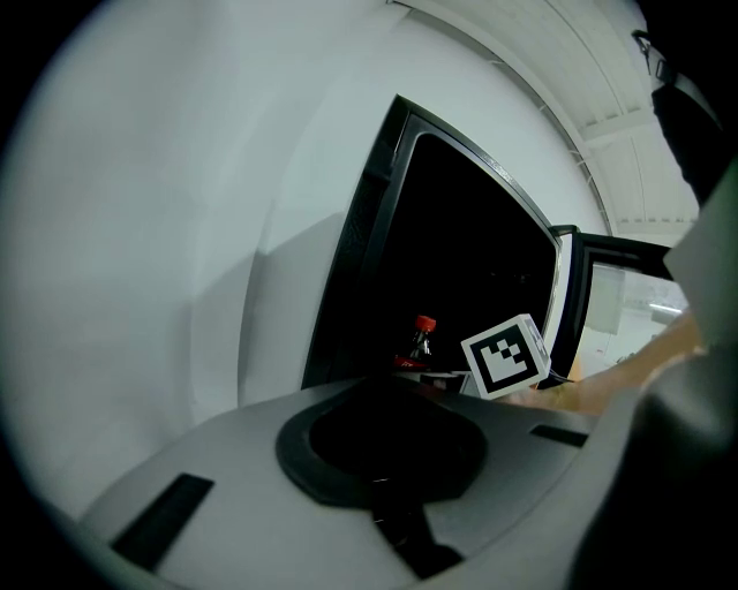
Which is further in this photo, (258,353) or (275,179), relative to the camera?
(258,353)

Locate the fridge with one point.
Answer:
(461, 255)

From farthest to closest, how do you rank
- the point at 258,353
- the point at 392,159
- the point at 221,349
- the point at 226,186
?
the point at 258,353 → the point at 221,349 → the point at 226,186 → the point at 392,159

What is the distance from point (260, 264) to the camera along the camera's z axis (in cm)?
40.3

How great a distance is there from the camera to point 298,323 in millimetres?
454

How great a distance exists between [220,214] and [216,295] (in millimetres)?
189

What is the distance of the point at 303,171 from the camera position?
0.406 m

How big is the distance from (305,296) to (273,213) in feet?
0.769

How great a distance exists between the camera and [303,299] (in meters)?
0.452

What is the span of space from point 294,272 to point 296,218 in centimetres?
14.6

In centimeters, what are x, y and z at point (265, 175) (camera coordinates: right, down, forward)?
(-25.3, -28.4, 33.5)

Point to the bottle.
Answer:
[421,345]

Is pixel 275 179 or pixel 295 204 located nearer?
pixel 275 179

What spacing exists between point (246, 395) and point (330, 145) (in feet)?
2.606

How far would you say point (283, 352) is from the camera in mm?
449

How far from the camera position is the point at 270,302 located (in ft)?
1.407

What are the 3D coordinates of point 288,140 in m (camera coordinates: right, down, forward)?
(-0.211, -0.397, 0.338)

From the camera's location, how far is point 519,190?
6.94 inches

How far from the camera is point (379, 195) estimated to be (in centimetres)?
12.2
